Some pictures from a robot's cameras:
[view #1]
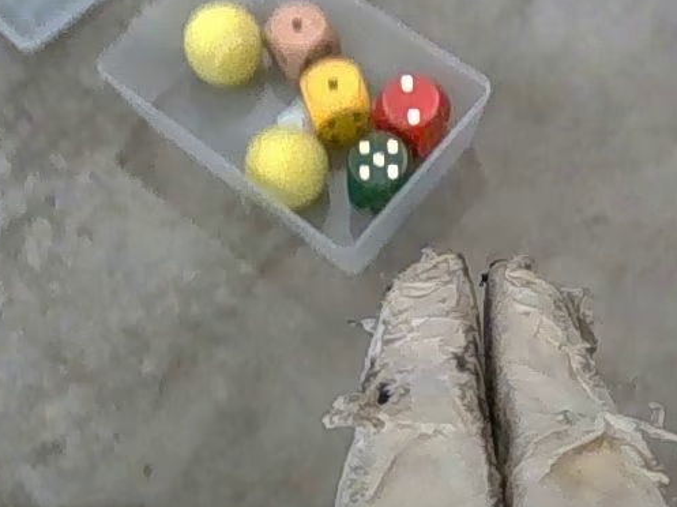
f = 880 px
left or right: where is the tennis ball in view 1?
left
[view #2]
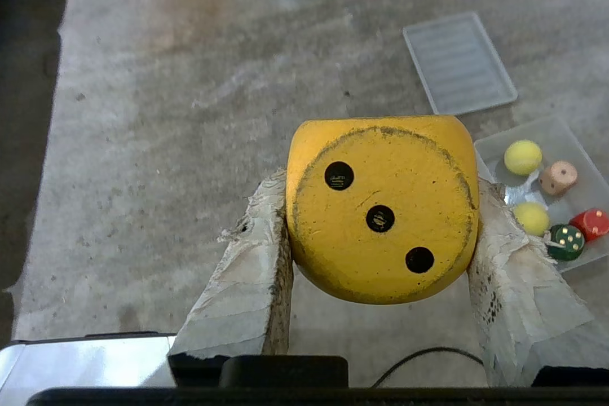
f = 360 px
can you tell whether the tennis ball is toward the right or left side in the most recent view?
right
